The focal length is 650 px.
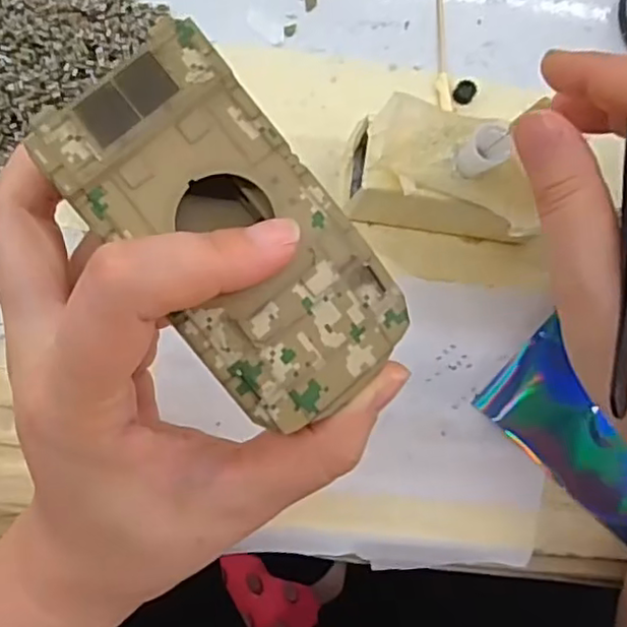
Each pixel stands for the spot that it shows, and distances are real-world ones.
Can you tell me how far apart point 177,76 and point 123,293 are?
0.057m

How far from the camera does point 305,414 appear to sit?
162mm

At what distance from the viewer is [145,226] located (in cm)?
15.0

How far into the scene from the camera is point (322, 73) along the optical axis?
281mm

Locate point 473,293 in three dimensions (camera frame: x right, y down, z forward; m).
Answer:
(0.062, -0.008, 0.272)

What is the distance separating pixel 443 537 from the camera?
0.824 ft

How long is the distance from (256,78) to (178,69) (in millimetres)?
127

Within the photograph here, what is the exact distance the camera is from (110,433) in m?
0.151

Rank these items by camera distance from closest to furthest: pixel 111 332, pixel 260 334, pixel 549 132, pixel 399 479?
1. pixel 111 332
2. pixel 260 334
3. pixel 549 132
4. pixel 399 479

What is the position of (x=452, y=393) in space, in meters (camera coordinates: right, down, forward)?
(0.053, 0.032, 0.262)

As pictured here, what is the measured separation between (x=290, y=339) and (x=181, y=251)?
0.037m

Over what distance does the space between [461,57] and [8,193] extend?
0.211m

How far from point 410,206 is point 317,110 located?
2.55 inches

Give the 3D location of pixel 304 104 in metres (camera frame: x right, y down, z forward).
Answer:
(-0.005, -0.087, 0.277)

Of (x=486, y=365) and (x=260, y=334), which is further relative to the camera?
(x=486, y=365)

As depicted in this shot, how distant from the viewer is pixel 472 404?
263mm

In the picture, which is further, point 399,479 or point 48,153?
point 399,479

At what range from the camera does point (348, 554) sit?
245 mm

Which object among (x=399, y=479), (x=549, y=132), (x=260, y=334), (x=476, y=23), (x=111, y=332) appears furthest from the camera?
(x=476, y=23)

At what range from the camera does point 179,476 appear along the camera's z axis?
0.164m

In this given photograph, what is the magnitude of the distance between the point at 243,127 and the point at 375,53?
151mm

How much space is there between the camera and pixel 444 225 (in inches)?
10.85

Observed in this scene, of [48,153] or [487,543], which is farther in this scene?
[487,543]
